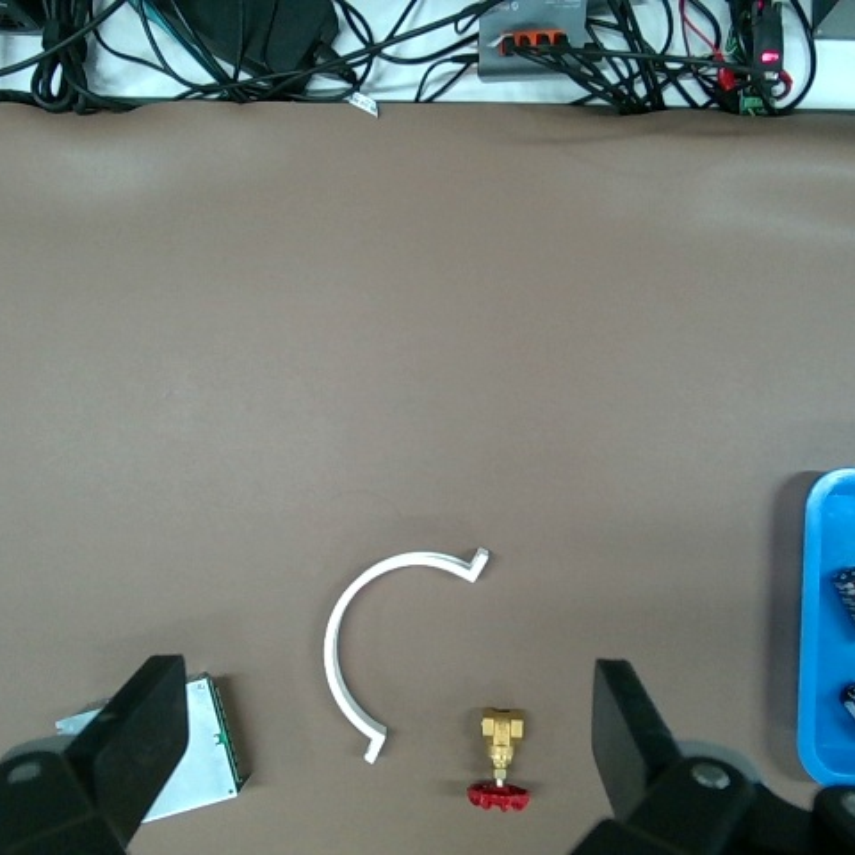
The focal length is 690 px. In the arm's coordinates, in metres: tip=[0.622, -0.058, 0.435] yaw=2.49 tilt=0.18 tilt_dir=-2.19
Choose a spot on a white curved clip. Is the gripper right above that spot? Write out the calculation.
White curved clip: pixel (414, 560)
Where the gripper would land: (426, 557)
Offset right in the picture: about -0.011 m
Offset up in the picture: about -0.002 m
Picture right, in the arm's axes = (cos(yaw), sin(yaw)) = (cos(2.49), sin(2.49)) = (-0.795, 0.606)
Picture up, in the arm's axes = (-sin(yaw), cos(yaw)) = (-0.606, -0.795)
Move = offset right * picture right + offset up * picture up = -0.011 * (-0.795, 0.606) + (-0.002) * (-0.606, -0.795) = (0.010, -0.005) m
New position = tip + move = (0.622, -0.058) + (0.010, -0.005) = (0.632, -0.063) m
Distance to move = sqrt(0.010^2 + (-0.005)^2) = 0.011 m
Lined up (within 0.02 m)? 0.011 < 0.02, so yes
